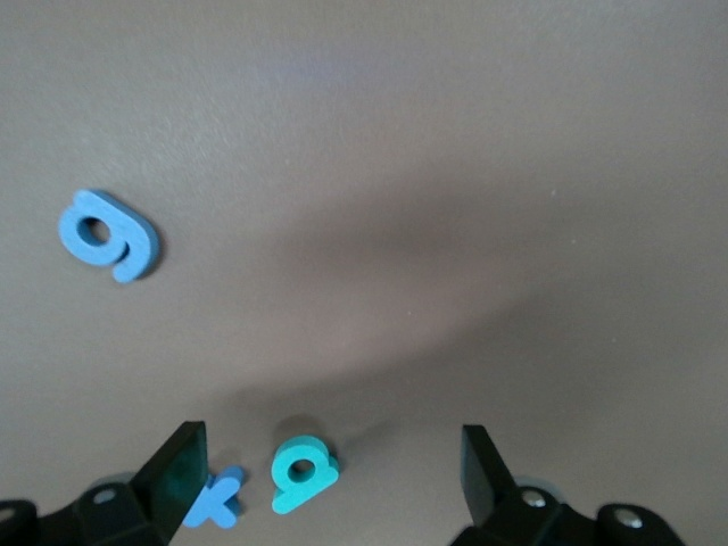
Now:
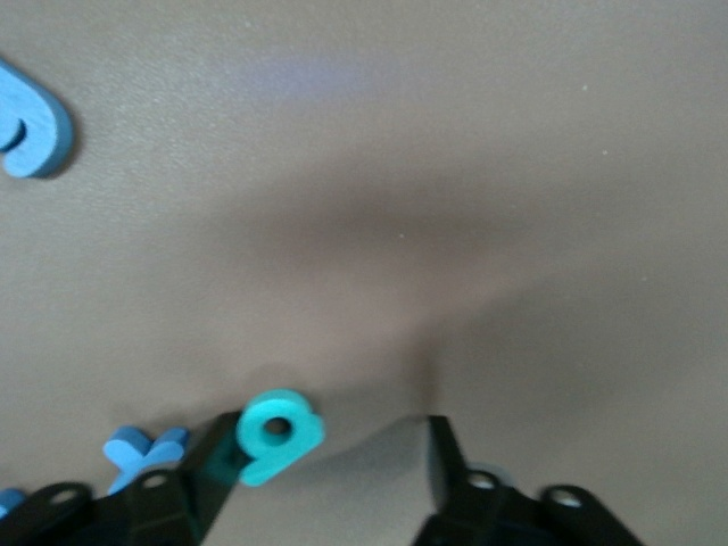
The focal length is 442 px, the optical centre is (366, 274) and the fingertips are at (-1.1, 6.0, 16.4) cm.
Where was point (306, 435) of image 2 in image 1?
[324, 474]
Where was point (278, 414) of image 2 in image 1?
[302, 457]
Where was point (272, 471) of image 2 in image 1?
[297, 502]
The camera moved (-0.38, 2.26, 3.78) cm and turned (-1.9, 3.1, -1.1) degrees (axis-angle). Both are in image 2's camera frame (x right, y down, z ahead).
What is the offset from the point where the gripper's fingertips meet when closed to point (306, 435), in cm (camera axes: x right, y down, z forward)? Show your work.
In image 1: (324, 474)
Lens distortion: small
Without the rotation = (324, 474) rotated by (1.9, -3.1, 1.1) degrees = (297, 457)
Shift in y = 457 - 435 = 22 px
Pixels from centre = 457 - 274 = 183 px
Depth = (focal length × move down - pixels from centre × move ahead) / shift = (442 × 2.26 - 183 × 3.78) / 22 = (998.92 - 691.74) / 22 = 307.18 / 22 = 14.0 cm
Right of the camera = (x - centre x) × depth / focal length = (306 - 366) × 14.0 / 442 = -1.9 cm
Down from the camera = (y - centre y) × depth / focal length = (435 - 274) × 14.0 / 442 = 5.1 cm
Offset = (right, down, depth) - fingertips = (-1.9, 5.1, 14.0) - (-1.1, 6.0, 16.4) = (-0.8, -0.9, -2.4) cm
Would closing now pinch that exact spot? maybe
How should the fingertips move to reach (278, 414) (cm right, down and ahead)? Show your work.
In image 1: (302, 457)
Lens distortion: small
Without the rotation = (302, 457) rotated by (1.9, -3.1, 1.1) degrees = (275, 440)
Shift in y = 440 - 414 = 26 px
Pixels from centre = 440 - 274 = 166 px
Depth = (focal length × move down - pixels from centre × move ahead) / shift = (442 × 2.26 - 166 × 3.78) / 26 = (998.92 - 627.48) / 26 = 371.44 / 26 = 14.3 cm
Right of the camera = (x - centre x) × depth / focal length = (278 - 366) × 14.3 / 442 = -2.8 cm
Down from the camera = (y - centre y) × depth / focal length = (414 - 274) × 14.3 / 442 = 4.5 cm
Offset = (right, down, depth) - fingertips = (-2.8, 4.5, 14.3) - (-1.1, 6.0, 16.4) = (-1.7, -1.5, -2.1) cm
Would closing now pinch that exact spot? maybe
